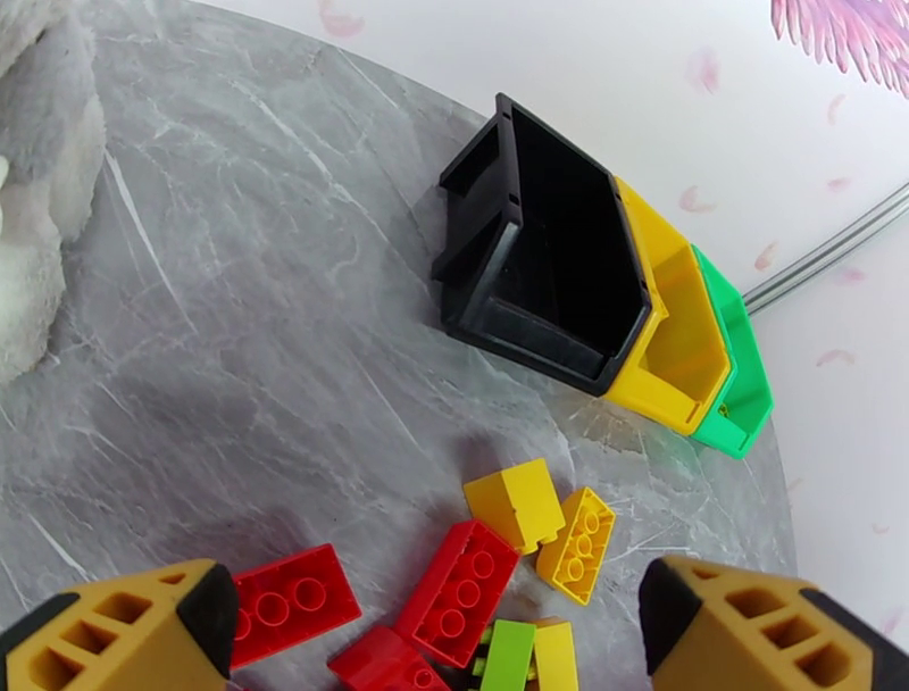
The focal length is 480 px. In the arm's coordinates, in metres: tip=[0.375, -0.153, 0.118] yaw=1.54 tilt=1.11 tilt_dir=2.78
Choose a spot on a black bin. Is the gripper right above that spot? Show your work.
Black bin: at (483, 229)
Where the gripper would land: (312, 593)
Error right in the picture ≈ 0.059 m
Error up in the picture ≈ 0.179 m
Picture right, in the arm's axes = (cos(yaw), sin(yaw)) = (cos(1.54), sin(1.54)) = (0.031, 1.000)
Picture up, in the arm's axes = (-sin(yaw), cos(yaw)) = (-1.000, 0.031)
Move = error right × picture right + error up × picture up = 0.059 × (0.031, 1.000) + 0.179 × (-1.000, 0.031) = (-0.177, 0.065) m
Target = tip + move = (0.375, -0.153) + (-0.177, 0.065) = (0.198, -0.088) m
Length of the move = √((-0.177)² + 0.065²) = 0.189 m
Lined up (within 0.02 m)? 0.189 ≥ 0.02, so no
